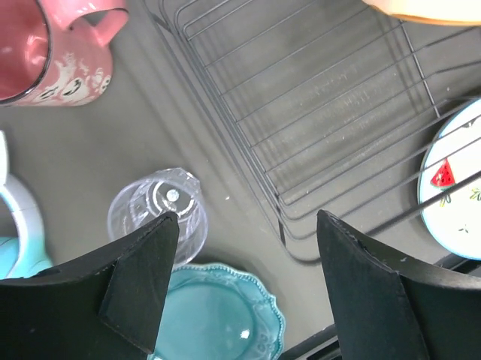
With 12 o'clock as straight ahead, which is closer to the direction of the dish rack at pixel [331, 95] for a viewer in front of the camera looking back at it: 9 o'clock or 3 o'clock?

9 o'clock

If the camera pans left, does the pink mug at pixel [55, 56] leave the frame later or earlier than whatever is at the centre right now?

later

